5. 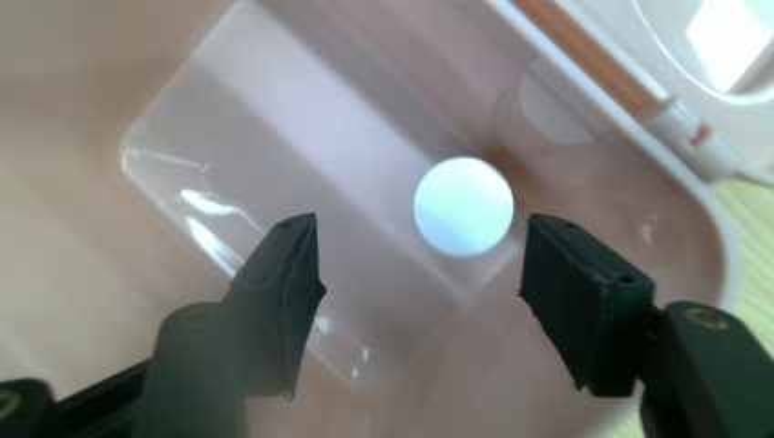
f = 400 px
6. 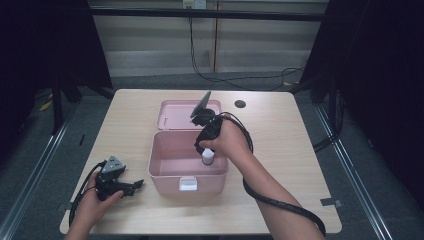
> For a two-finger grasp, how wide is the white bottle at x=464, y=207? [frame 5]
4 cm
